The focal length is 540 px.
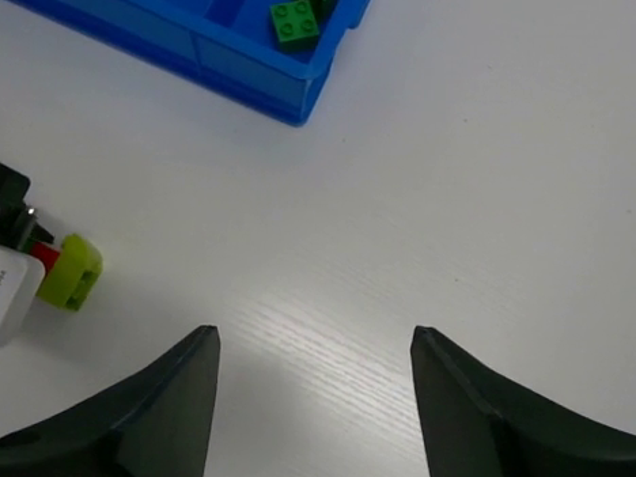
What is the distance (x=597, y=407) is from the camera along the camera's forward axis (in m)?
0.391

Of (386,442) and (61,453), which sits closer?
(61,453)

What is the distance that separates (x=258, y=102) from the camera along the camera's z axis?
0.407m

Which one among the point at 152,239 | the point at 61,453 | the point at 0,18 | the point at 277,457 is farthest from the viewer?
the point at 0,18

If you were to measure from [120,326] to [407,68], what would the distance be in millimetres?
296

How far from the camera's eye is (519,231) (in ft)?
1.363

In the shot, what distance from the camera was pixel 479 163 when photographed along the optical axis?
42.5 centimetres

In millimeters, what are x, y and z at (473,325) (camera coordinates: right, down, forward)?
(116, 65, 395)

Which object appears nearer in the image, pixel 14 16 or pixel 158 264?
pixel 158 264

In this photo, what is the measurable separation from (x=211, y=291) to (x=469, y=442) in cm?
31.0

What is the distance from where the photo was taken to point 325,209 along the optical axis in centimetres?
40.4

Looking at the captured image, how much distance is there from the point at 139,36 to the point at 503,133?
0.947ft

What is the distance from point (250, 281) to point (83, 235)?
0.123m

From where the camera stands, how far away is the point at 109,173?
39.4 centimetres

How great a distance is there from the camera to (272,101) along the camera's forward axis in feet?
1.309

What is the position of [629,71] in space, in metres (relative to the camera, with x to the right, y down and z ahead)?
(0.268, -0.144, 0.458)

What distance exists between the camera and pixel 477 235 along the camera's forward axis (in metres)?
0.411

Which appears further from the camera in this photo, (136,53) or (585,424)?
(136,53)

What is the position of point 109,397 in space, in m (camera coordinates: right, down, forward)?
(-0.037, 0.028, 0.093)

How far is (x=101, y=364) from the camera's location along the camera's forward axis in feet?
1.194

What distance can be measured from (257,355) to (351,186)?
144 millimetres

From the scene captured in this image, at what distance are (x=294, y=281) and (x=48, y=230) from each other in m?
0.179

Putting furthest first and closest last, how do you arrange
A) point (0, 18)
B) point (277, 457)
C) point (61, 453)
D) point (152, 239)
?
point (0, 18)
point (152, 239)
point (277, 457)
point (61, 453)
